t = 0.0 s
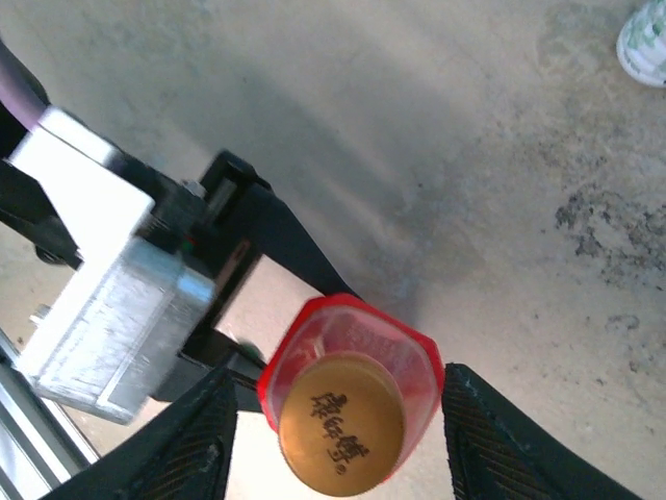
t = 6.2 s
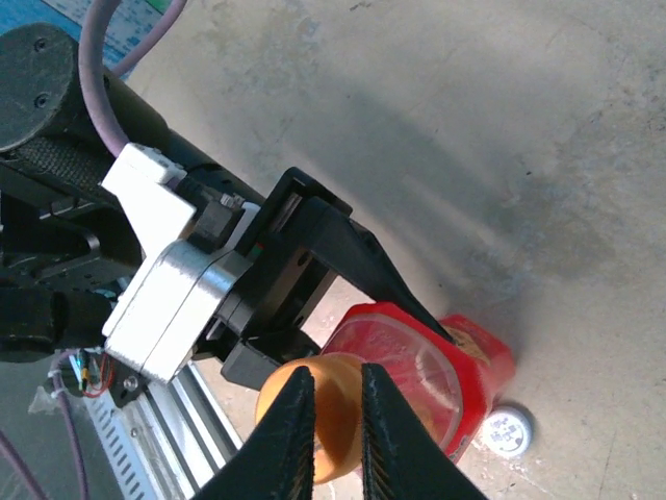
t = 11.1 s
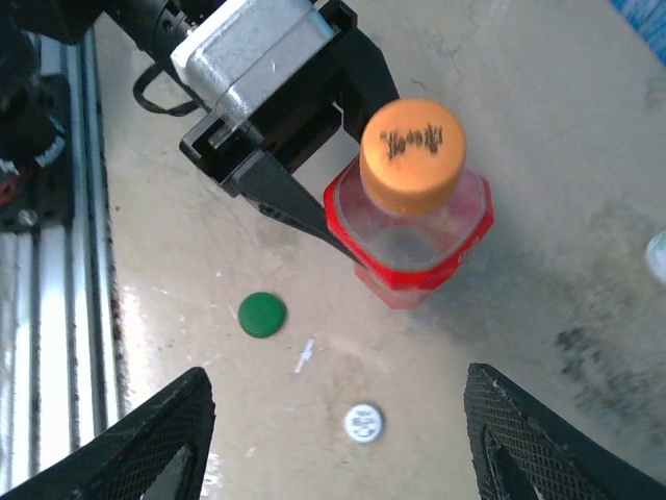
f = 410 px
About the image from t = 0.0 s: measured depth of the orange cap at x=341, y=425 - 4 in
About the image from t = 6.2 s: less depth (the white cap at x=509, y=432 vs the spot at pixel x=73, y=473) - the white cap at x=509, y=432
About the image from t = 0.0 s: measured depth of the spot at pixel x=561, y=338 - 12 in
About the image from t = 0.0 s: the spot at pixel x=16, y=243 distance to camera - 14 in
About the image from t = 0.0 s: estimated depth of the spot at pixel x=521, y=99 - 13 in
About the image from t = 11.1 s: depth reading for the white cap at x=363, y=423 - 13 in
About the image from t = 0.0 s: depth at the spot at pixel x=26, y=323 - 13 in
